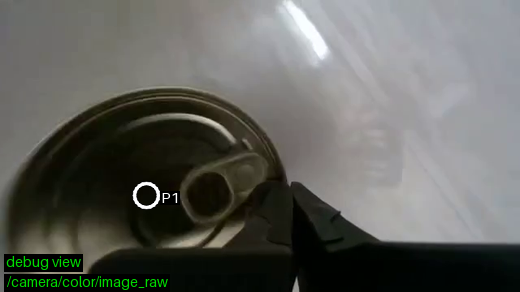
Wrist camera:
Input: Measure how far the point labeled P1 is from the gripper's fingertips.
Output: About 6.4 centimeters.
